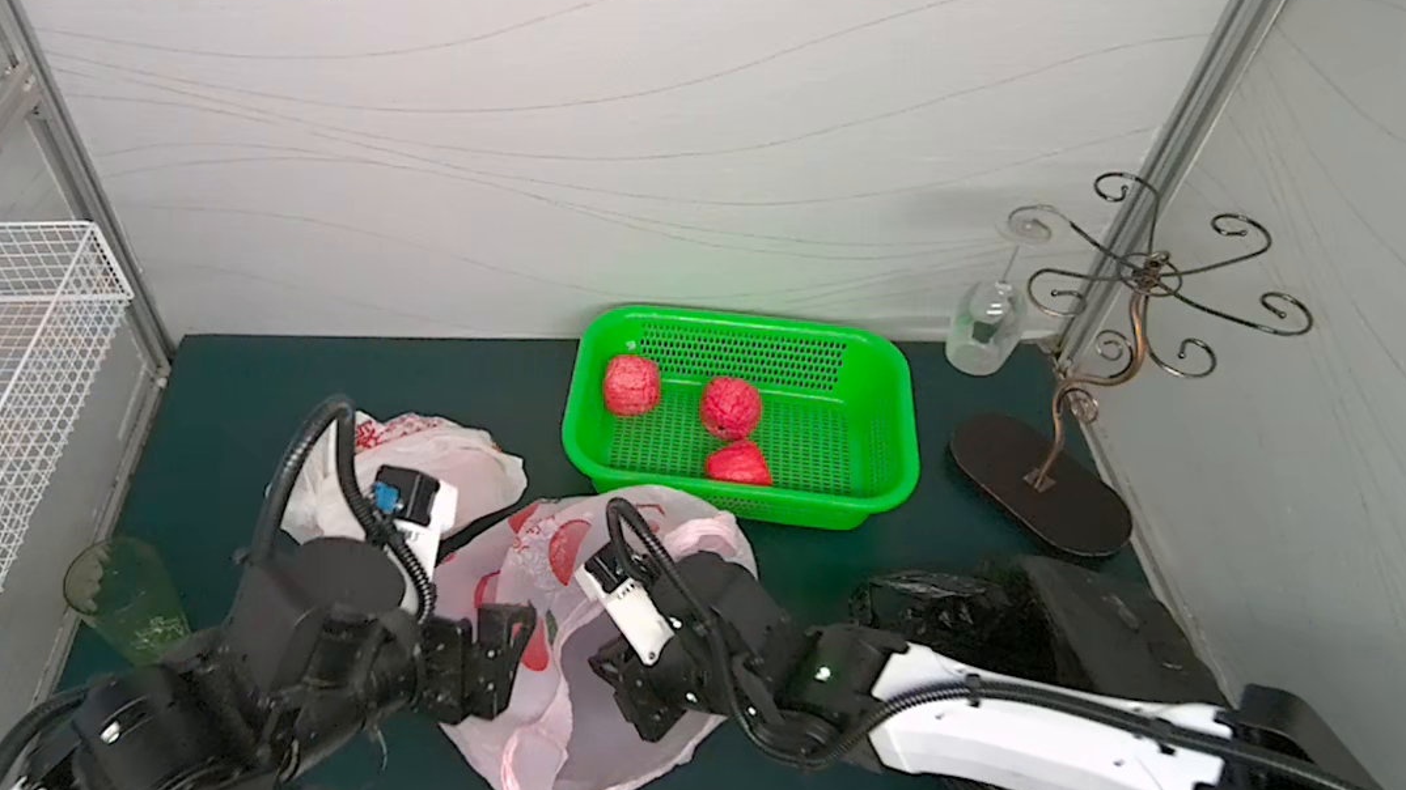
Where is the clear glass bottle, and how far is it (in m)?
(986, 330), 0.978 m
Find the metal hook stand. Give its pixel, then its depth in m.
(1155, 281), 0.858 m
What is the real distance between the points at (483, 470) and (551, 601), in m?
0.223
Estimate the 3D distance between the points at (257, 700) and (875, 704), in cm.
35.1
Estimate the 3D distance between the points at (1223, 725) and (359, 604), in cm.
42.3
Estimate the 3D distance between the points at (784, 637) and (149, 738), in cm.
38.9
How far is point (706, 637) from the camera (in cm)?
61.0
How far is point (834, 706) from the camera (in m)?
0.580
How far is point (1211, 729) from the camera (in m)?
0.464
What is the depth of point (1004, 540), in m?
1.057
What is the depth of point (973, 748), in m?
0.527
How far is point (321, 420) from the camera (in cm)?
44.4
